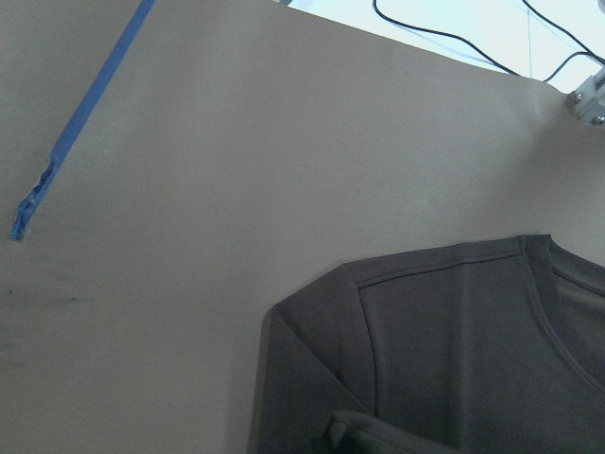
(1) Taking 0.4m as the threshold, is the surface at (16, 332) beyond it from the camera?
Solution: No.
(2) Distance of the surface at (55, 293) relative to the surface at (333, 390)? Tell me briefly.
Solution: roughly 0.165m
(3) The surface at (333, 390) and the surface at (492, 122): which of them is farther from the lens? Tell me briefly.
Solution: The surface at (492, 122) is the farther one.
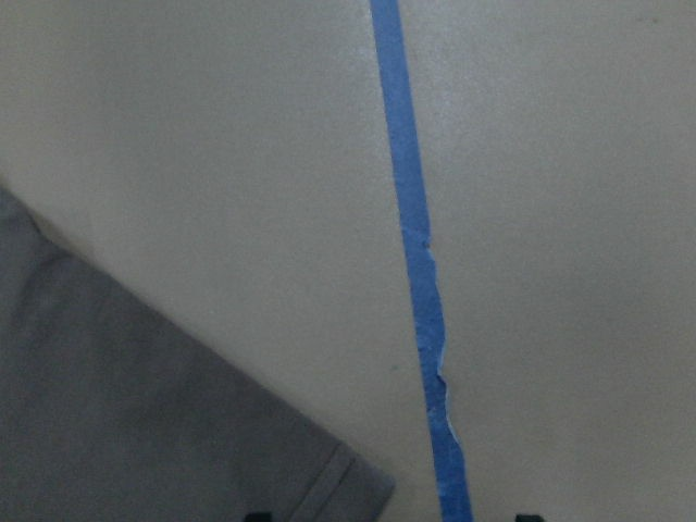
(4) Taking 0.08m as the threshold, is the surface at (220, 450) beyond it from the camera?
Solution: Yes.
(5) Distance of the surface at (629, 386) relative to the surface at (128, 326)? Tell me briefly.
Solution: roughly 0.174m
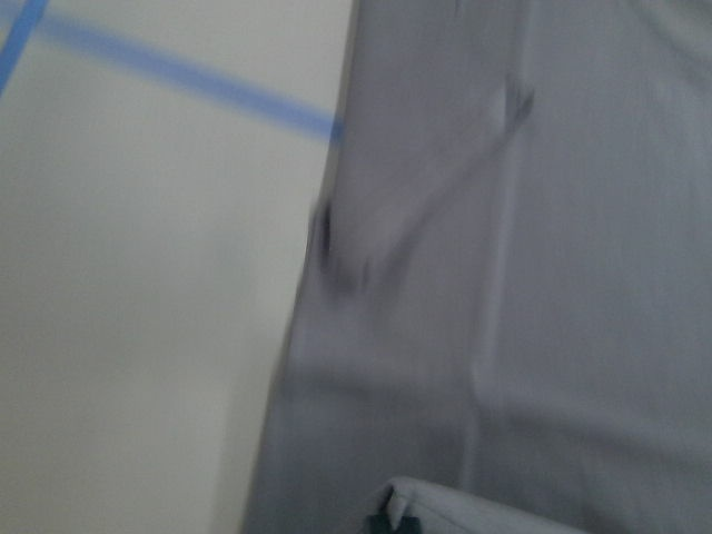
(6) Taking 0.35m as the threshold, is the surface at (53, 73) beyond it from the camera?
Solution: No.
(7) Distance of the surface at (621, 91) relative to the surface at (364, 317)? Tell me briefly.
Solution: roughly 0.244m
